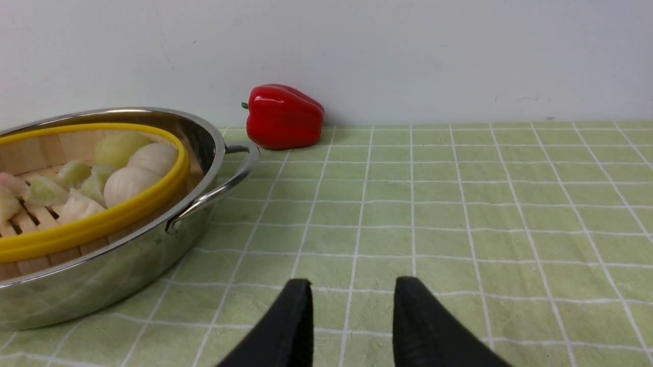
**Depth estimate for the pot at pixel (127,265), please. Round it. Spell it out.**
Twelve inches

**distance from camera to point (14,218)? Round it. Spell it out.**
Fifteen inches

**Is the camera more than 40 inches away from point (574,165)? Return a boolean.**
False

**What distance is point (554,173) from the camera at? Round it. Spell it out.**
Eighteen inches

